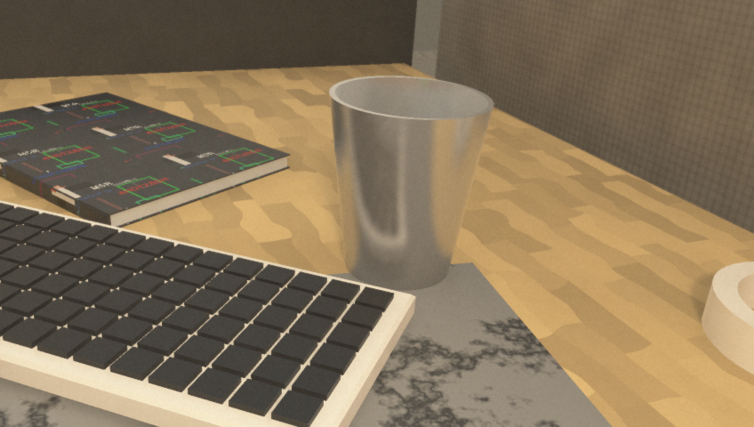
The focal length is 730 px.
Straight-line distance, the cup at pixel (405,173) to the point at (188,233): 17 centimeters.
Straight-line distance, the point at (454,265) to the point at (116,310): 20 centimeters.
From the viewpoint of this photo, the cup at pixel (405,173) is 38 centimeters away.
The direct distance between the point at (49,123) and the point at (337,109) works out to 34 centimeters.
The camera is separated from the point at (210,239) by 46 centimeters.
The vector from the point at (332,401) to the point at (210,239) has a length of 19 centimeters.
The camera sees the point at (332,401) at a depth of 30 centimeters.
